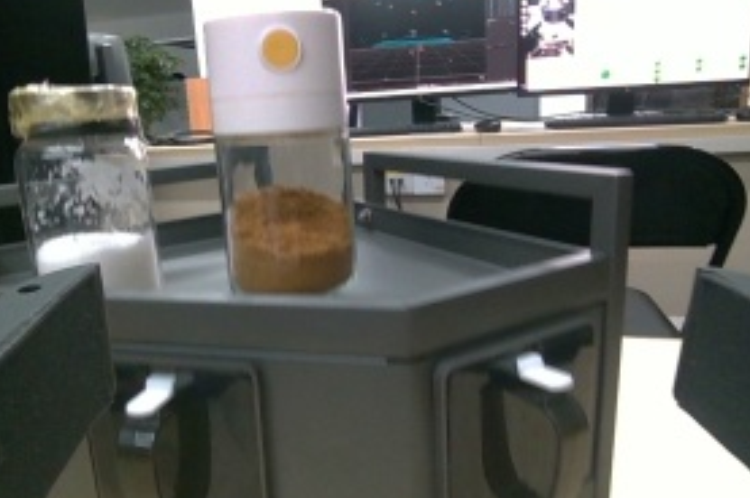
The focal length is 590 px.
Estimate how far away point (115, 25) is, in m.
4.30
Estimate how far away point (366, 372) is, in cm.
18.1
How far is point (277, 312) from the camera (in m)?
0.18
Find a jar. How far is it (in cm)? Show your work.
Pixel: (82, 155)
Endpoints: (21, 194), (147, 180)
Span in pixels = sqrt((147 - 21)^2 + (194 - 180)^2) = 127 px
Physical span: about 5.2 cm
Depth = focal length * physical span / span in pixels = 590 * 5.2 / 127 = 24.2 cm
